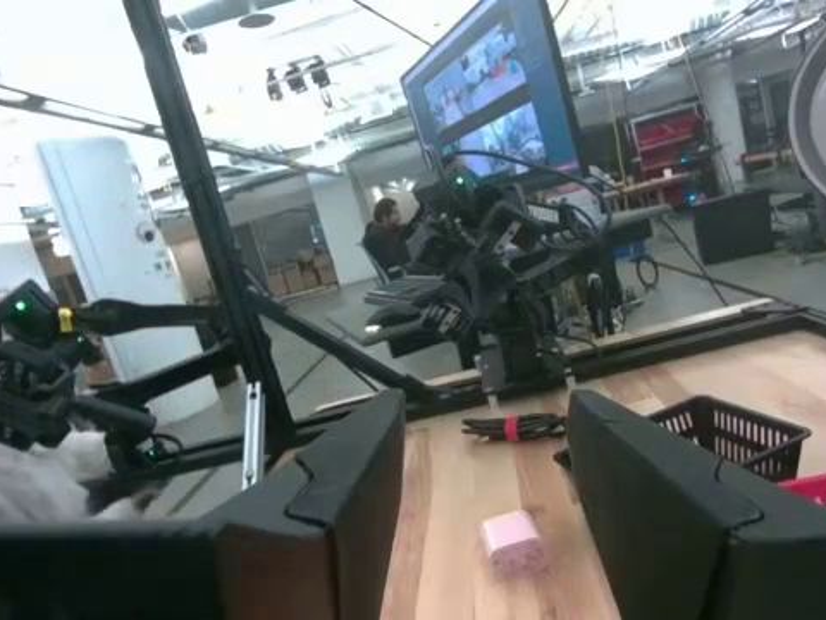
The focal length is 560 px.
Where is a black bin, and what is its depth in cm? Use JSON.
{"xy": [745, 436], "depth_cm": 45.0}
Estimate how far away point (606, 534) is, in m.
0.09
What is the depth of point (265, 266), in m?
4.66
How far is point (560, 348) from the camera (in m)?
0.81
